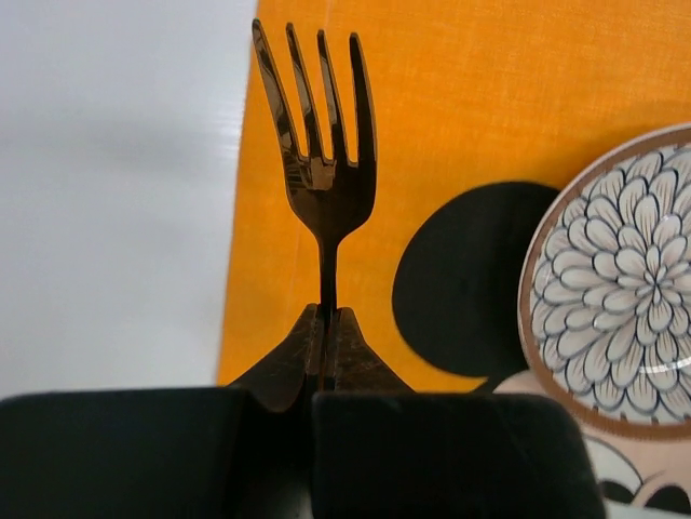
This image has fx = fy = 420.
Distance of the spot at x=384, y=82 from the lens (centimetres)? Round it. Just the number.
27

Distance of the spot at x=21, y=302 from the lens (centimetres)? Round it. Just the number.
32

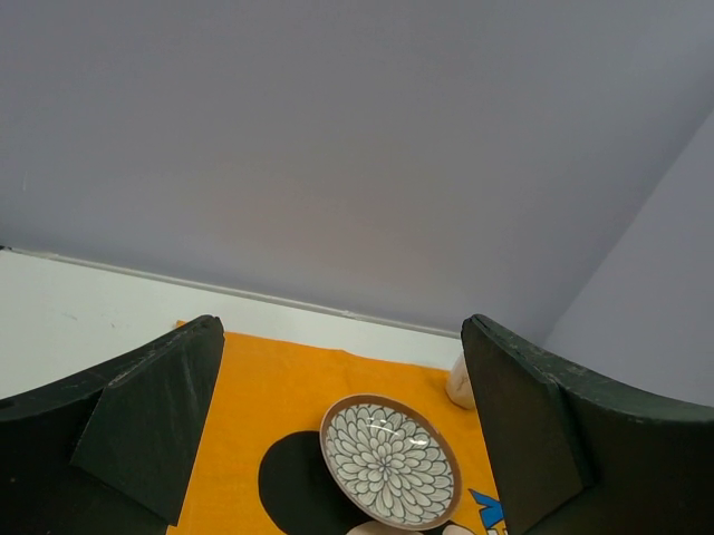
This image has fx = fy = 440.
Distance of the spot at x=234, y=495 from the lens (centimetres)? Round it. Just the number.
48

Distance of the spot at x=602, y=493 from the lens (centimetres)? Round it. Just the number.
7

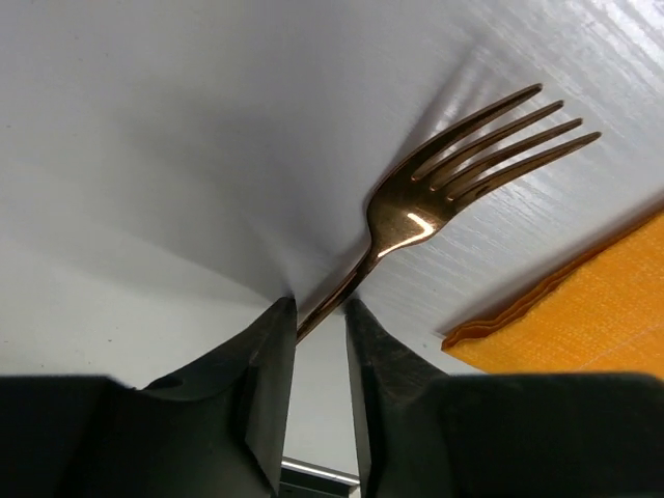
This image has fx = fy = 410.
Distance of the spot at x=264, y=441 from the lens (centimetres)? Round it. Just the number.
10

Distance of the spot at x=282, y=82 from the lens (centimetres)? Round it. Just the number.
9

